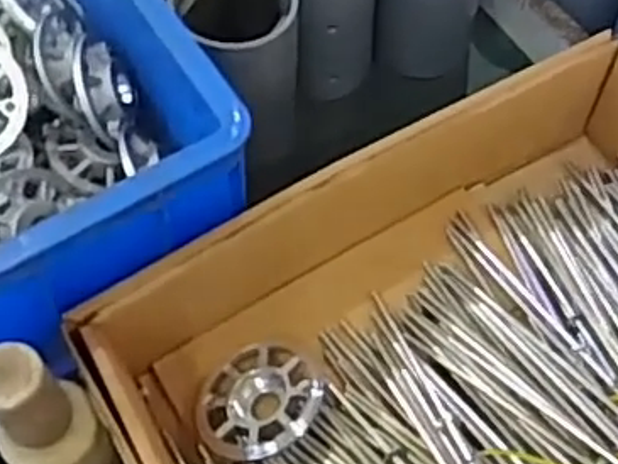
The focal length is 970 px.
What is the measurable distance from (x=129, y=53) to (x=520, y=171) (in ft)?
0.851

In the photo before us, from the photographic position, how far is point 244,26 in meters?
0.600

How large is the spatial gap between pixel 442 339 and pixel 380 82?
0.215 meters

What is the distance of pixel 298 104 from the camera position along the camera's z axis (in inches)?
25.36

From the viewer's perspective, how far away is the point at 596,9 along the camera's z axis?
63.8 centimetres

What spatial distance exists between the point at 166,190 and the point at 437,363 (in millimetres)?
186

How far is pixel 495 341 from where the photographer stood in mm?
561

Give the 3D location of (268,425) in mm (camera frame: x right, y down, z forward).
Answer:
(-21, 104, 526)

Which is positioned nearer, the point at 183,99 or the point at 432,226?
the point at 183,99

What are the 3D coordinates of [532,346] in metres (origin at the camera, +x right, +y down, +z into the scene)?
(0.129, 0.066, 0.556)

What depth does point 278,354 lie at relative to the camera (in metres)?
0.557

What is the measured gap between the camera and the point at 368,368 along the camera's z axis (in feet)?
1.814

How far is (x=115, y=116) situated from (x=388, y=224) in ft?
0.576

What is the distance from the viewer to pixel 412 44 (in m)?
0.670

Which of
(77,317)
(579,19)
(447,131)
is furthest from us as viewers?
(579,19)

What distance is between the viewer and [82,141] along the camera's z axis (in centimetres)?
59.9

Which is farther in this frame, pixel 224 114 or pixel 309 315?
pixel 309 315

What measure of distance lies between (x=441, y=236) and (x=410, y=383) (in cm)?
10.0

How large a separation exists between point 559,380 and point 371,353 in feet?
0.351

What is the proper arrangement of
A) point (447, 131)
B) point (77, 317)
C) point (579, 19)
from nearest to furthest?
point (77, 317) → point (447, 131) → point (579, 19)

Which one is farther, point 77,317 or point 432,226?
point 432,226

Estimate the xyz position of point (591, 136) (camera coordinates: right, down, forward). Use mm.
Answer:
(189, -64, 638)

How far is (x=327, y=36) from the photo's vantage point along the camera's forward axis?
620mm
